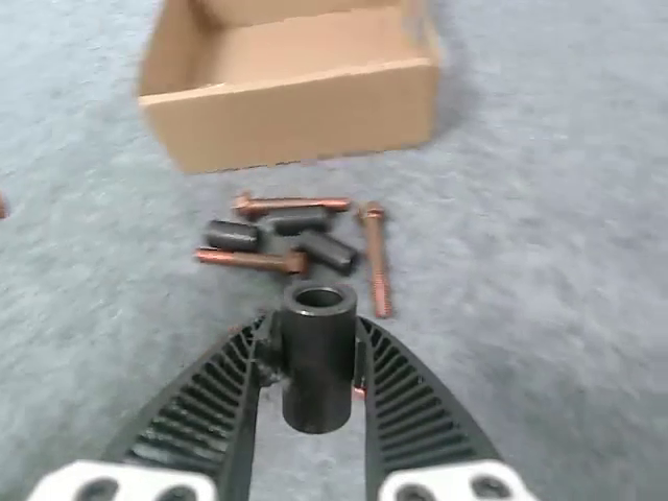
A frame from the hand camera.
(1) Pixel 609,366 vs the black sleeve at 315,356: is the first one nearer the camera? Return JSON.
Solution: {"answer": false}
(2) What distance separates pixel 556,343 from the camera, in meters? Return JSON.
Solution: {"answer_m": 0.249}
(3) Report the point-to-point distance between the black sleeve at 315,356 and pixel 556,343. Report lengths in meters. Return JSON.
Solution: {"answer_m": 0.177}
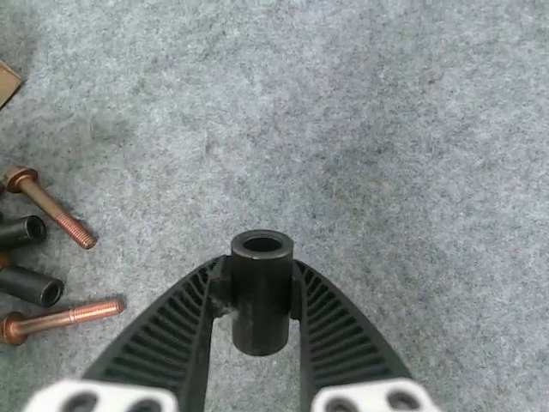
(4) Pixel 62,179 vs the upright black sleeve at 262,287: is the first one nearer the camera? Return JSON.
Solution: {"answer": false}
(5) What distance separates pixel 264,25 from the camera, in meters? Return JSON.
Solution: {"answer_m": 0.270}
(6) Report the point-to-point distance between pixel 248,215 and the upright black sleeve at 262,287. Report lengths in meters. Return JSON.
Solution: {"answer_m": 0.126}
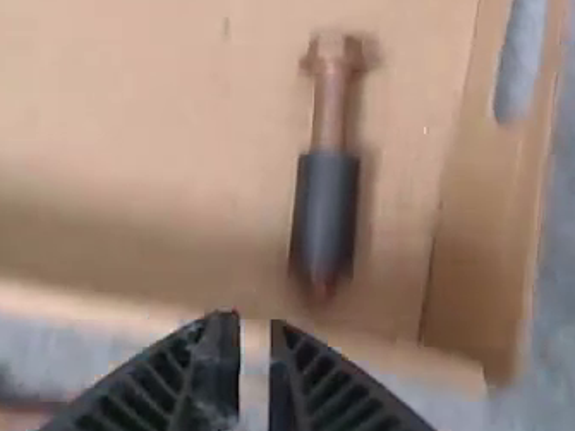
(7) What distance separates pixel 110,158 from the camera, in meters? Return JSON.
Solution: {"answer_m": 0.226}
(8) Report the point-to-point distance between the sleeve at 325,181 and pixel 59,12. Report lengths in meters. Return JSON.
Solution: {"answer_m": 0.095}
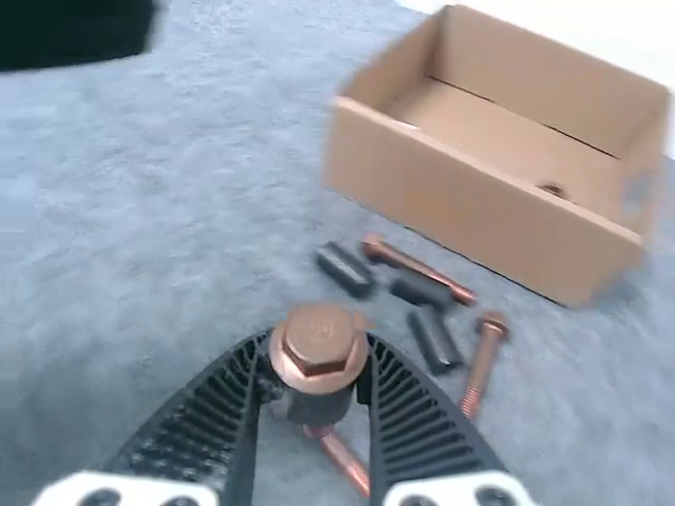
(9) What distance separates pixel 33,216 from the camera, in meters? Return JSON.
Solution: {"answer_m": 0.275}
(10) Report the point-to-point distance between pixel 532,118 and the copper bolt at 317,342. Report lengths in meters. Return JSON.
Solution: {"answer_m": 0.371}
